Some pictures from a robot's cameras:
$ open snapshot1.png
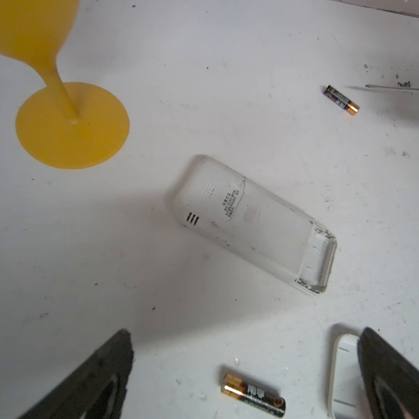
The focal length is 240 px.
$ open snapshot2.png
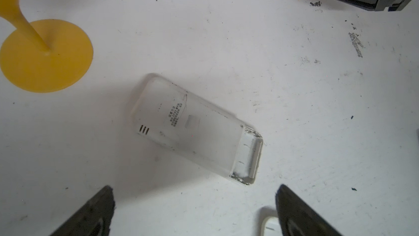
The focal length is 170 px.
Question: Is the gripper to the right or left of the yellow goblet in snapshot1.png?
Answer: Right.

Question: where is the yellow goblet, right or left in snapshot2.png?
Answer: Left.

